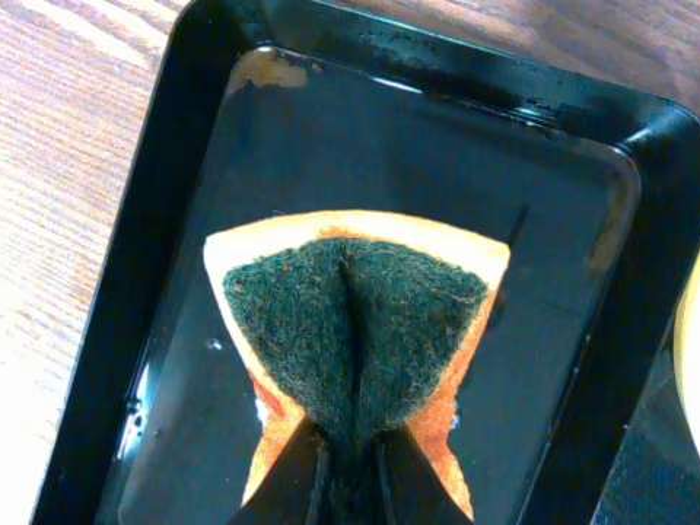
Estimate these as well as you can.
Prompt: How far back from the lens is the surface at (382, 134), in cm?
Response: ~19.5 centimeters

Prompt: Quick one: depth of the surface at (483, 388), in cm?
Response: ~19.3 centimeters

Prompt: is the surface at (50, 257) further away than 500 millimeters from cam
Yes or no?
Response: no

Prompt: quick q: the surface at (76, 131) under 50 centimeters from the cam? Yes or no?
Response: yes

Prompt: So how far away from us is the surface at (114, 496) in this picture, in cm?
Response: ~21.4 centimeters

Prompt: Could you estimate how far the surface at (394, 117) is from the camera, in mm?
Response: ~194 millimeters

